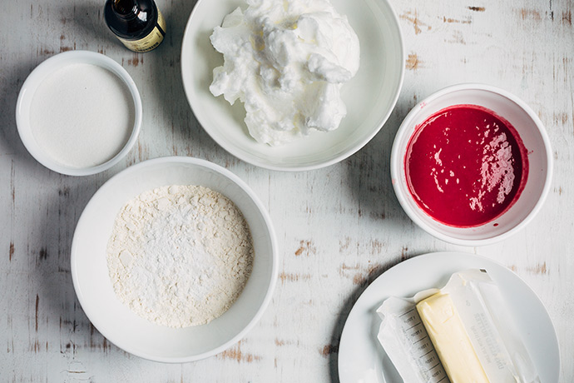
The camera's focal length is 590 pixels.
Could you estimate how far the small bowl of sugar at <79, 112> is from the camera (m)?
0.568
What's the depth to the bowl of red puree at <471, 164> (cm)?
54.3
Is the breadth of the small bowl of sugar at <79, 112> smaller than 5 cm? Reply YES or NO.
NO.
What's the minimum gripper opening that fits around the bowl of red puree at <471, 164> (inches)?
5.8
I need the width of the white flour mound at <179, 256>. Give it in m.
0.139
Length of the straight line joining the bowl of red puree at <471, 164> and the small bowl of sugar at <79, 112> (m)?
0.371
